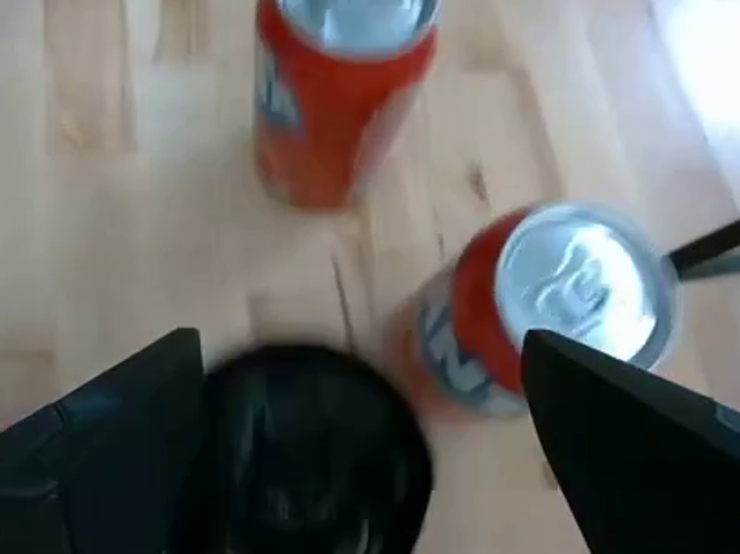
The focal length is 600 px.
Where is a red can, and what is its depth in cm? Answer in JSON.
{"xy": [347, 8], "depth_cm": 19.1}
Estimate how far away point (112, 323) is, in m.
0.27
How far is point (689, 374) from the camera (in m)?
0.30
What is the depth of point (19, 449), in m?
0.06
